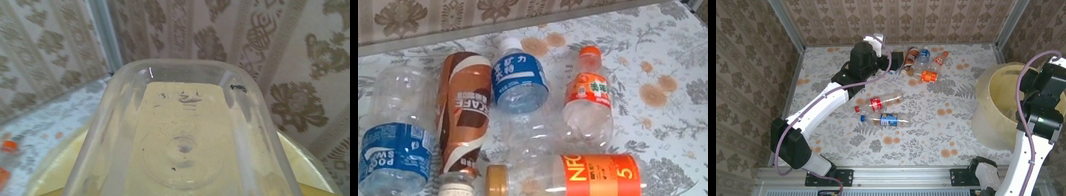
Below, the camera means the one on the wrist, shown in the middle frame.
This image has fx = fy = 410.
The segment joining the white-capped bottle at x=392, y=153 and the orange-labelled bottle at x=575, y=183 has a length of 0.17 m.
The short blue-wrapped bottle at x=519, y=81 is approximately 0.06 m in width.
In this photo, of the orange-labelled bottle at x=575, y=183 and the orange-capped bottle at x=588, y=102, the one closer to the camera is the orange-labelled bottle.
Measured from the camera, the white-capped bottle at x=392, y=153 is 0.35 m away.
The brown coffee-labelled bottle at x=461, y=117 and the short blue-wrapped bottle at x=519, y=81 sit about 0.08 m from each other.
